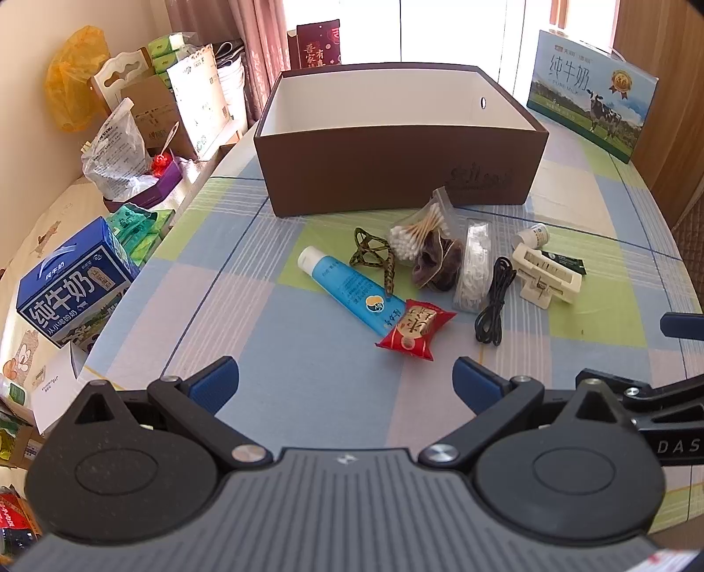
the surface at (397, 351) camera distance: 0.293m.
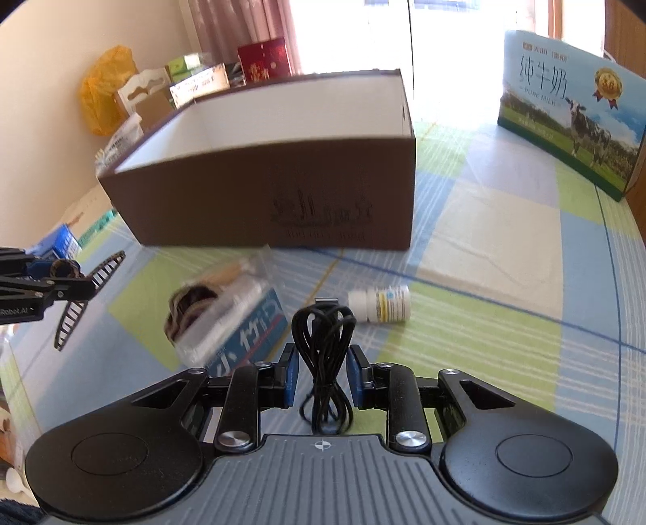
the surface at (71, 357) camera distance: 0.255m.
